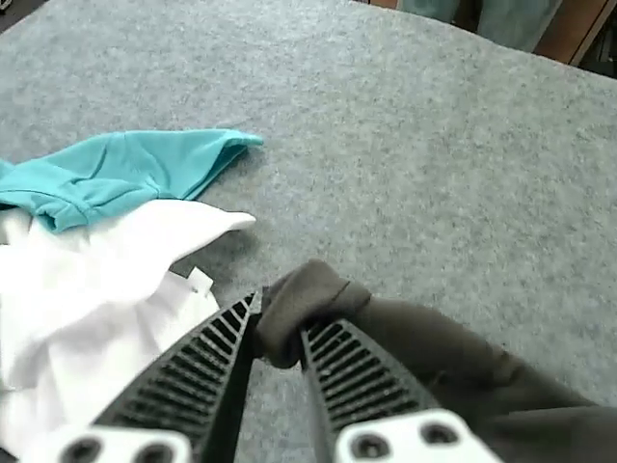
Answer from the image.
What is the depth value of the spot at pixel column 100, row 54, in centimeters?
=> 38.7cm
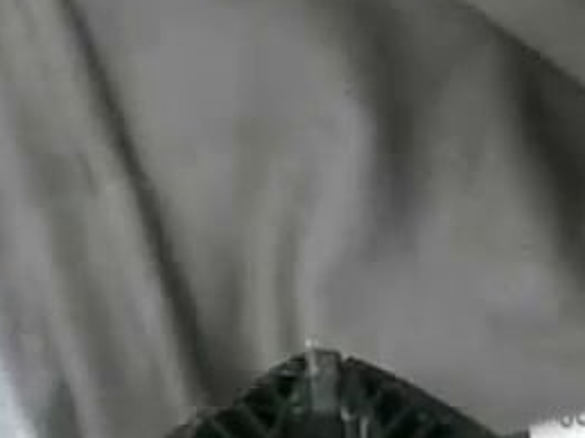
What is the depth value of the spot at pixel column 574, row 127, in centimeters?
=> 15.7cm
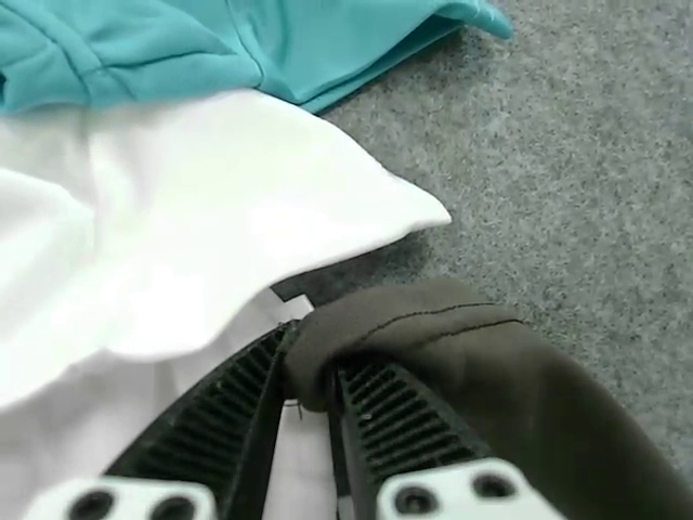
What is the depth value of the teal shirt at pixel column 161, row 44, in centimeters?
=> 13.2cm
